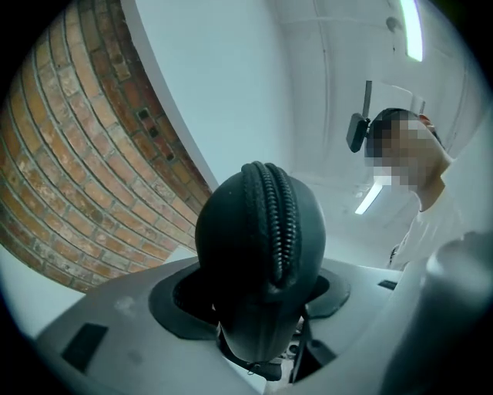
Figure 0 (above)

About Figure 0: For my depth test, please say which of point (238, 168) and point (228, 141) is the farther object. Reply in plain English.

Point (238, 168) lies farther out.

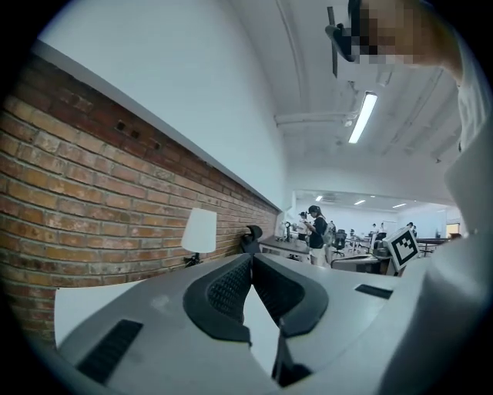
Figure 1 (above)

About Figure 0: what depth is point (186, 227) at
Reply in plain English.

The camera is 22.0 in from point (186, 227).

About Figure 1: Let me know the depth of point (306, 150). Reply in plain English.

Its depth is about 115.1 in.

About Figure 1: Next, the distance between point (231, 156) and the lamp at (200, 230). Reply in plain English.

Around 21.6 in.

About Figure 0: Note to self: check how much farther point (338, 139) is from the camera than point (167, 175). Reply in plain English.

Looks like 43.1 in.

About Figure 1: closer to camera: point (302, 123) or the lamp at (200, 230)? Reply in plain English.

The closer one is the lamp at (200, 230).

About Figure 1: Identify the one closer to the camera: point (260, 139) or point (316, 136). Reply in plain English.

Should be point (260, 139).

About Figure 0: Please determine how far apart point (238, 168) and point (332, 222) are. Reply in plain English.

Straight line: 127.9 in.

